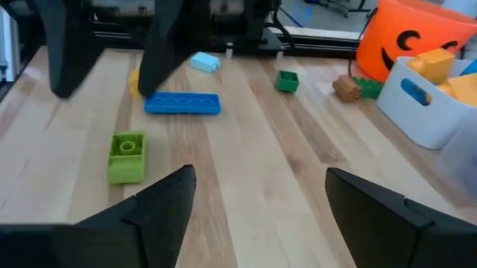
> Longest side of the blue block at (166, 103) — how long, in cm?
Looks like 9.7cm.
